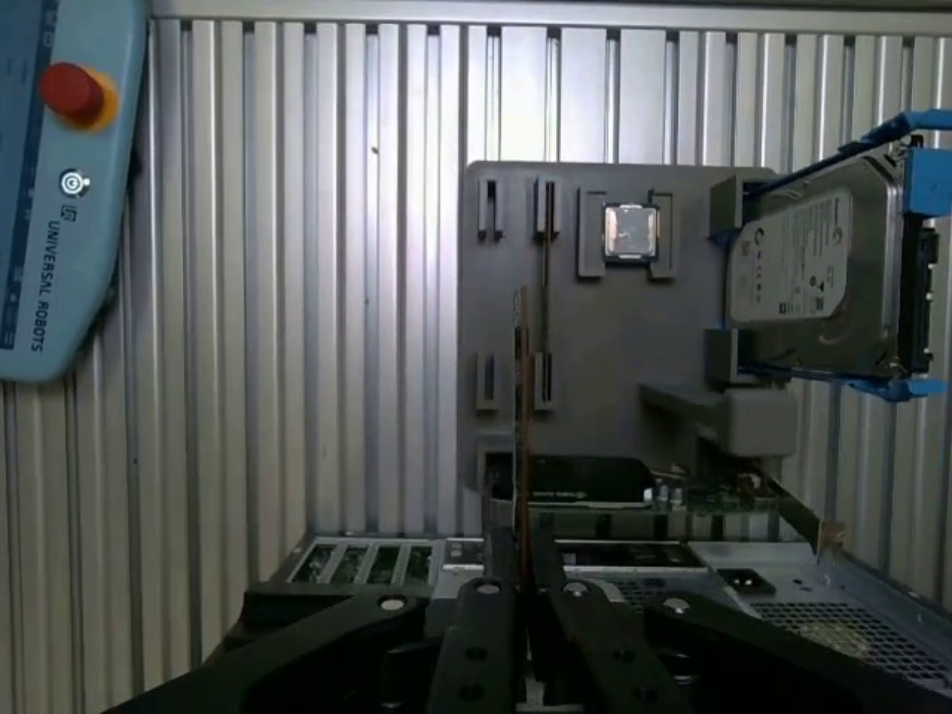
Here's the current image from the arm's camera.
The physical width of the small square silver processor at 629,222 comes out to three centimetres.
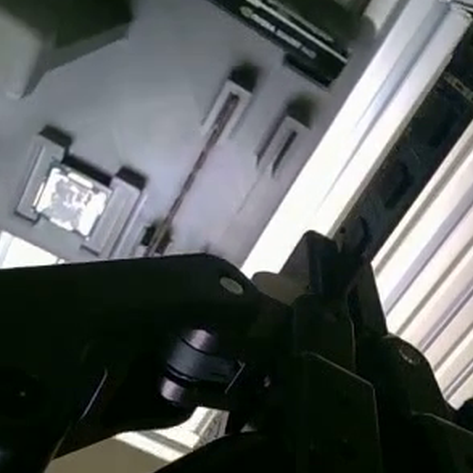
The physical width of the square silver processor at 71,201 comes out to four centimetres.
